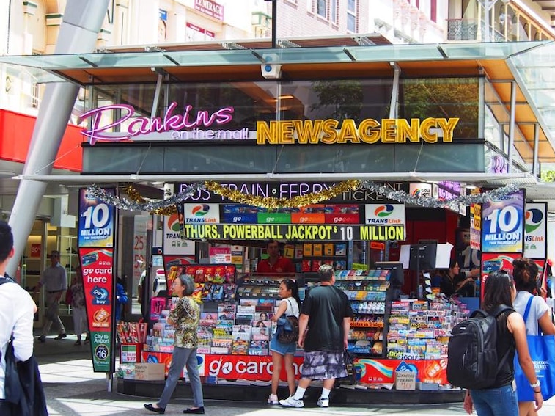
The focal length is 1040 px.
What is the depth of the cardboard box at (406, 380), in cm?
1266.4
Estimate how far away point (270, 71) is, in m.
12.805
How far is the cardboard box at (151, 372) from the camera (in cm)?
1325.8
